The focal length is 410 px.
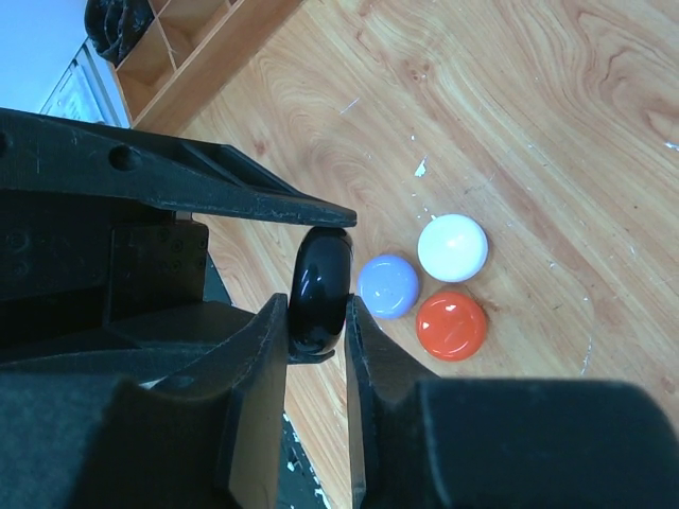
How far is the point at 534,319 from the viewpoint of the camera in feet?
0.915

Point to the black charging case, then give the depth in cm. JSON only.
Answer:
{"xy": [321, 269], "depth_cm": 13.7}

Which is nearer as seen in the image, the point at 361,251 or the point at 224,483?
the point at 224,483

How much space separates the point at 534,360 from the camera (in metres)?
0.277

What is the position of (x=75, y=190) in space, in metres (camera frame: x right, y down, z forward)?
(-0.080, -0.019, 0.125)

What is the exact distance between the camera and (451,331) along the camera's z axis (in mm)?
286

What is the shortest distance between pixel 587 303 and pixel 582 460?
0.275m

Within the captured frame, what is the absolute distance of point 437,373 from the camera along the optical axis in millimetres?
309

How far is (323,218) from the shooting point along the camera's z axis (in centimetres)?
14.7

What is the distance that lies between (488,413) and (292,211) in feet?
0.390

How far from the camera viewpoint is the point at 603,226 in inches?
10.37

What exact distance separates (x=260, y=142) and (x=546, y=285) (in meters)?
0.293

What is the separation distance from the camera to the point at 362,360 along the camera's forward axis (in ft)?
0.291

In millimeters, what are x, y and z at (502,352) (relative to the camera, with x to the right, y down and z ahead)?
(116, 70, 287)

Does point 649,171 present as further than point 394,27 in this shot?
No

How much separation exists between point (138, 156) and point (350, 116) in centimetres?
26.4

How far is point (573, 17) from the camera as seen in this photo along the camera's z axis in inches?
11.12

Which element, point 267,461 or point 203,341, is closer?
point 267,461
